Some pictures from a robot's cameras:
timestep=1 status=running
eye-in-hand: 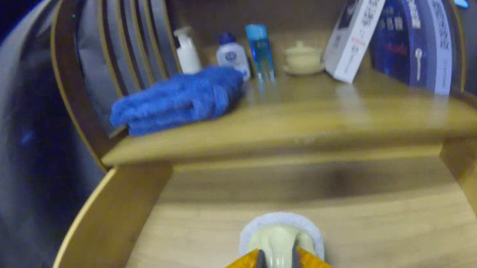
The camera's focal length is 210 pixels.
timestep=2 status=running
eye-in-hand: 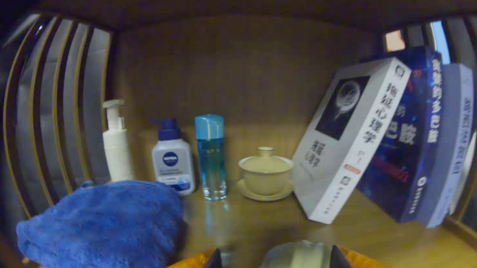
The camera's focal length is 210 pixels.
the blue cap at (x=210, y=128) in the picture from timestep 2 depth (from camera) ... 27.6cm
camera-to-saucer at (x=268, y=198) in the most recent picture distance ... 26.8cm
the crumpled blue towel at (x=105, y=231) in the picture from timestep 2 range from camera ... 12.9cm
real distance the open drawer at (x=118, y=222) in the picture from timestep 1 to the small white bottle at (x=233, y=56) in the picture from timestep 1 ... 39.9cm
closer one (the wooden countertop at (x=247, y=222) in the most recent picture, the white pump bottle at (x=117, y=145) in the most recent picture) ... The wooden countertop
